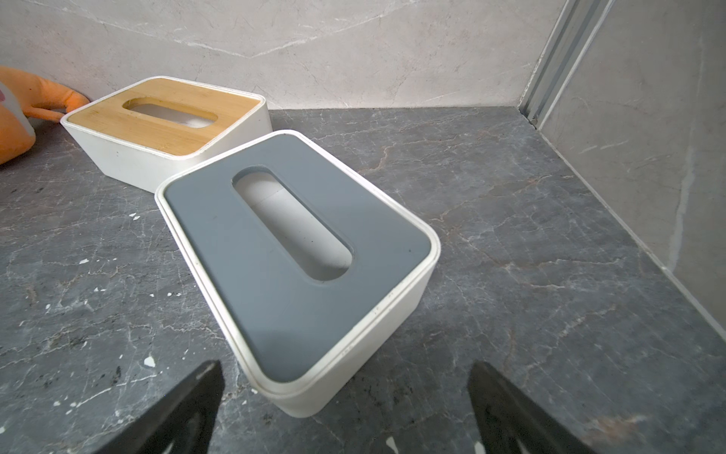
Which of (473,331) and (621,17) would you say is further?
(621,17)

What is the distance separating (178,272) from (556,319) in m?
0.296

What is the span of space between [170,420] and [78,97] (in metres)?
0.558

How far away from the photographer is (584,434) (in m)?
0.143

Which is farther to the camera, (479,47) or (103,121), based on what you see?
(479,47)

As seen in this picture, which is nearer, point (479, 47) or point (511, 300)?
point (511, 300)

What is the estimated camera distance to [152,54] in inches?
14.74

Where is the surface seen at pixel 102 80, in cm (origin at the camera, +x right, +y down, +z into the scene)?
(-38.8, -21.6, 39.9)

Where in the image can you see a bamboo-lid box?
[165, 118]

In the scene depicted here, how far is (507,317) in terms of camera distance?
0.609 feet

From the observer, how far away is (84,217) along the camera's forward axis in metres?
0.254

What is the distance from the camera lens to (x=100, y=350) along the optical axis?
174 mm

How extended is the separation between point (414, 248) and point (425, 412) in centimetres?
9.0

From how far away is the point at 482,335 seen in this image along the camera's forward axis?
0.582 ft

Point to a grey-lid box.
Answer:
(290, 252)

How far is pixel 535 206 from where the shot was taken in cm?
25.8

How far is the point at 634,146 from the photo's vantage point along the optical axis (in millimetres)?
289

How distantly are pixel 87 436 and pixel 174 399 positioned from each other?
0.458 feet

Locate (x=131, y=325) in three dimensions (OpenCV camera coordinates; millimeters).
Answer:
(-158, 66, 185)
